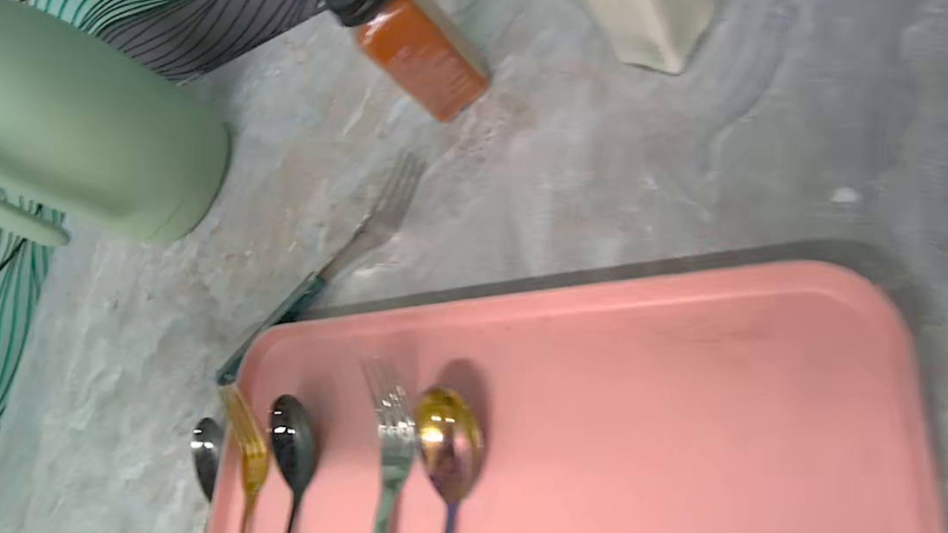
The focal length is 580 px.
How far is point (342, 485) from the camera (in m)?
0.334
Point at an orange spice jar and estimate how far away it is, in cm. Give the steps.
Position in the image: (410, 37)
Endpoints: (372, 59), (435, 3)
Apparent size = sqrt((435 - 372)**2 + (59 - 3)**2) = 84 px
Actual size ~ 4.5 cm
Distance from the camera = focal length * actual size / apparent size = 580 * 4.5 / 84 = 31.1 cm
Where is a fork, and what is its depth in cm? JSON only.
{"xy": [387, 392], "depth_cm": 32.9}
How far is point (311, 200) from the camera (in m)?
0.437
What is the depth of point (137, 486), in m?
0.452
